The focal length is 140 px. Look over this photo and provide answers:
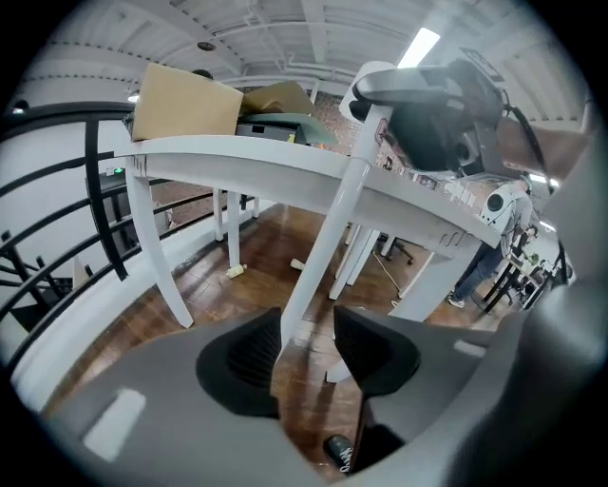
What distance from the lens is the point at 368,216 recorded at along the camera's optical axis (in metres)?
0.17

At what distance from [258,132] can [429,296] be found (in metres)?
0.52

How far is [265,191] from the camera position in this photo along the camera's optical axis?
0.601ft

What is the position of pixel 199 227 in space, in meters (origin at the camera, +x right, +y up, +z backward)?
(-0.938, 0.109, -1.119)

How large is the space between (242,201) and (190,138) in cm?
172.5

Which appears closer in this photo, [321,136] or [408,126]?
[408,126]

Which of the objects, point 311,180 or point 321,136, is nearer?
point 311,180

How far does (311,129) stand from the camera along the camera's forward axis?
0.31 metres

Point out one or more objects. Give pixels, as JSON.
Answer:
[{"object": "long handle", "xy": [323, 238]}]

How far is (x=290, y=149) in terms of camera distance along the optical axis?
129 millimetres

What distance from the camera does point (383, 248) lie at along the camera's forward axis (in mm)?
1745

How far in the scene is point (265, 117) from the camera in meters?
0.30

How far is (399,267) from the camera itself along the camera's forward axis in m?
1.55

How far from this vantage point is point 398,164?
2458mm

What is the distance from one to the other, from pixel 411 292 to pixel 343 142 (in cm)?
309.3

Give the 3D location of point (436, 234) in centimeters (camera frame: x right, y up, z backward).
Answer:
(19.1, 0.8, -16.4)

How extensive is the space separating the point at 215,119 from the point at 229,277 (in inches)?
35.74

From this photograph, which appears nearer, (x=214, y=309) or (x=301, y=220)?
(x=214, y=309)
